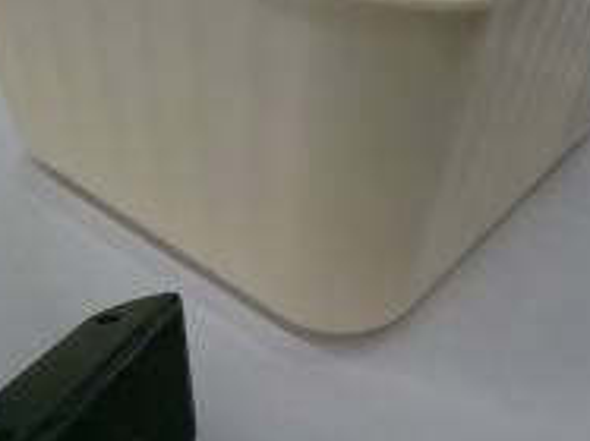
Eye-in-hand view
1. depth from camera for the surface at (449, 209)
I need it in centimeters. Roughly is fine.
15 centimeters.
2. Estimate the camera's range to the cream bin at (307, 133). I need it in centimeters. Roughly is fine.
13 centimeters.
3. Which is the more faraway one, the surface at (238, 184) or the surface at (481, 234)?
The surface at (481, 234).
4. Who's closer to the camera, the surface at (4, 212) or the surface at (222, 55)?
The surface at (222, 55).
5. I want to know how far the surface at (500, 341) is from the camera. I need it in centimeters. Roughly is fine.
18 centimeters.
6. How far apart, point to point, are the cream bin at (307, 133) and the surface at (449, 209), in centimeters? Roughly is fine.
4 centimeters.
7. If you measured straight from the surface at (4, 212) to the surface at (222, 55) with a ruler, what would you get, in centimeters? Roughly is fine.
10 centimeters.
